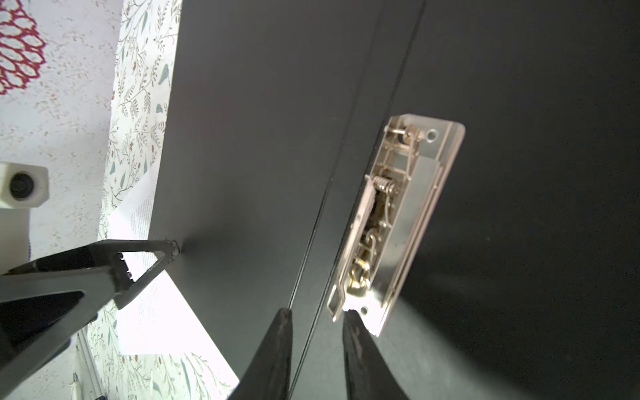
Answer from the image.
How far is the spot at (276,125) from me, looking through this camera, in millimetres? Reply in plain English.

The range from the camera to the spot at (276,125) is 157 millimeters.

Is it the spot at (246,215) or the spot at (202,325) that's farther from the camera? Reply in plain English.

Out of the spot at (246,215) and the spot at (202,325), the one further from the camera is the spot at (202,325).

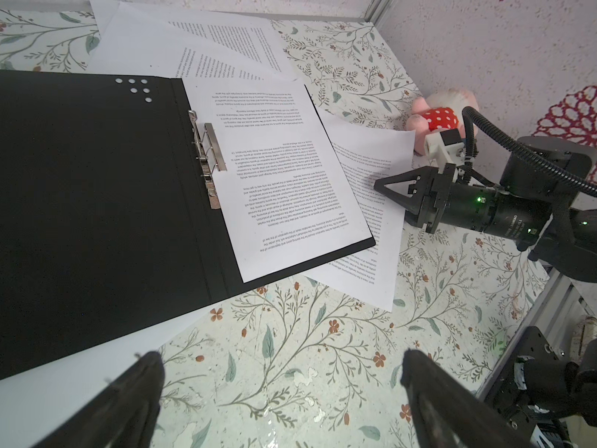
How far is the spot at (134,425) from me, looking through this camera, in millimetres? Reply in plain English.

The range from the camera to the spot at (134,425) is 74 millimeters.

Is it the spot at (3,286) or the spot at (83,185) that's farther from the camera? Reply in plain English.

Out of the spot at (3,286) and the spot at (83,185), the one further from the camera is the spot at (83,185).

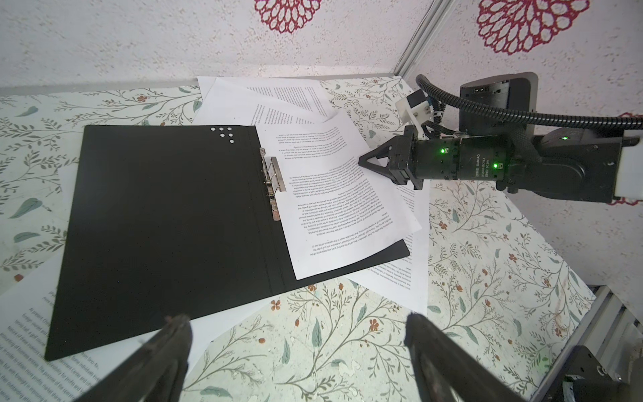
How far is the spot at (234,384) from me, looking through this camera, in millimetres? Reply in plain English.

The range from the camera to the spot at (234,384) is 253 millimeters.

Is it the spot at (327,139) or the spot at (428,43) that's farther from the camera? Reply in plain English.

Out of the spot at (327,139) and the spot at (428,43), the one further from the camera is the spot at (428,43).

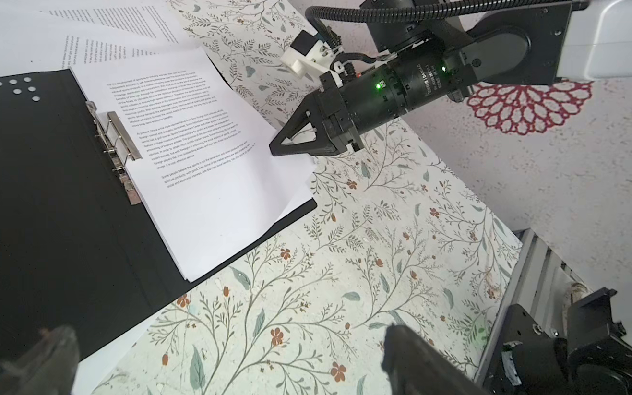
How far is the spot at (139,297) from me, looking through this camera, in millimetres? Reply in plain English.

The range from the camera to the spot at (139,297) is 280 millimeters.

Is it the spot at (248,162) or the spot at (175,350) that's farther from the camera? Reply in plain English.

Out of the spot at (248,162) and the spot at (175,350), the one further from the camera is the spot at (248,162).

